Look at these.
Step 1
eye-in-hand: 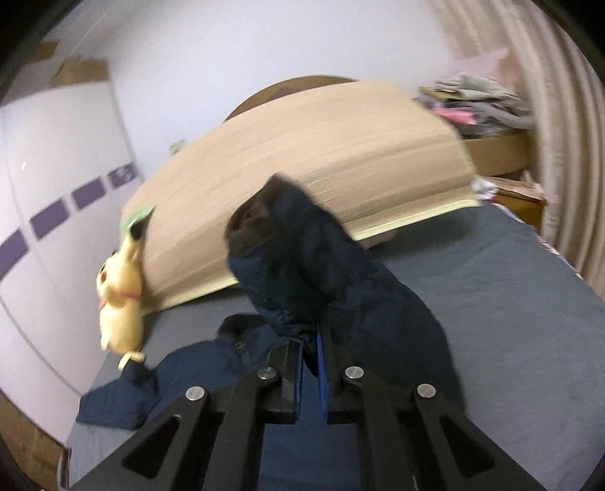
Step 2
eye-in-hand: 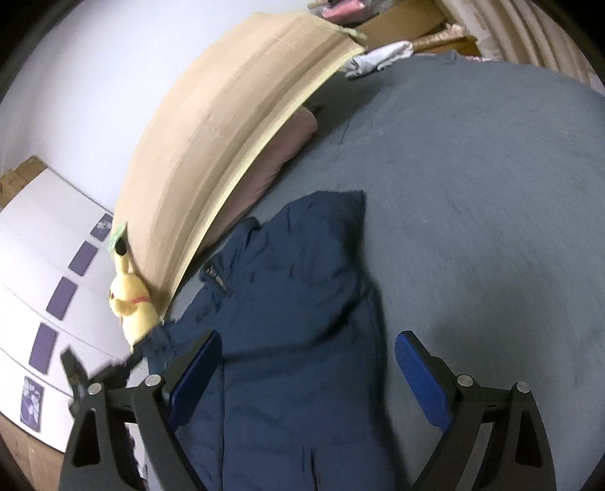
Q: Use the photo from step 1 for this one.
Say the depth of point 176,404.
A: That's 60 millimeters.
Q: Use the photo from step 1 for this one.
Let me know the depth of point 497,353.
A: Close to 257 millimeters.
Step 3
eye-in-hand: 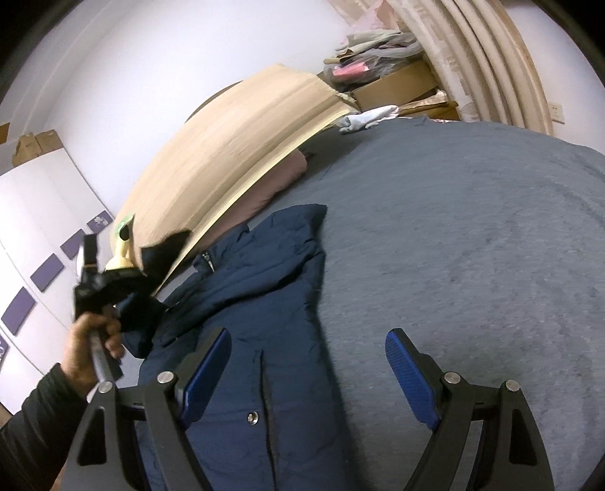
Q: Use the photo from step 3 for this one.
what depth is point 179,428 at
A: The depth is 49 millimeters.
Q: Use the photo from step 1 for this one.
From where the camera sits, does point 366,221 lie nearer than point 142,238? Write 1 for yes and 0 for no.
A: 1
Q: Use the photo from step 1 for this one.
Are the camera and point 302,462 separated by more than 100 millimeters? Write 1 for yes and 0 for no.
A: 1
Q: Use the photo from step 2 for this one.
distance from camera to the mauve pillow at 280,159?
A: Close to 559 millimeters.
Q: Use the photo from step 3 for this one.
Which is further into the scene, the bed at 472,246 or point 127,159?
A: point 127,159
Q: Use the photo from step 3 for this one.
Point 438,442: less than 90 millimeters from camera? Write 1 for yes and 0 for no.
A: 1
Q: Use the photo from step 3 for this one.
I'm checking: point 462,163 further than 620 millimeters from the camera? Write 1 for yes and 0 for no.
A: 0
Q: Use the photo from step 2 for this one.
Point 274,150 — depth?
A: Looks like 531 millimeters.
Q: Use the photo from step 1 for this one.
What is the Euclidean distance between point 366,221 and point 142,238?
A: Around 640 millimeters.
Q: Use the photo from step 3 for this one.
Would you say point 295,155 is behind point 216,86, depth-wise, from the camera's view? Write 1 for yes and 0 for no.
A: 0
